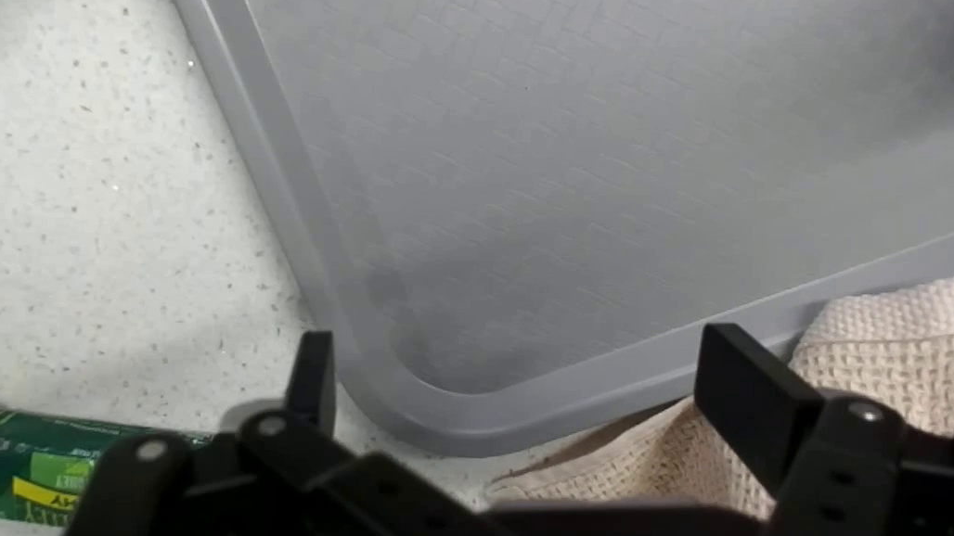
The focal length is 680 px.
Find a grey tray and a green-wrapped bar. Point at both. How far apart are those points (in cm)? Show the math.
Grey tray: pixel (578, 137), depth ≈ 24.9 cm
Green-wrapped bar: pixel (31, 462), depth ≈ 26.3 cm
Gap in the image plane ≈ 24.3 cm
Depth gap = 26.3 − 24.9 = 1.4 cm
Straight-line distance = √(gap in the image plane² + depth gap²) = √(24.3² + 1.4²) = 24.3 cm
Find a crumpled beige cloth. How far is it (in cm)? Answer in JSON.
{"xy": [894, 360], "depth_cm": 22.4}
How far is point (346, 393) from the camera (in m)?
0.282
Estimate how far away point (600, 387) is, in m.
0.264
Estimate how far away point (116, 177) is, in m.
0.258
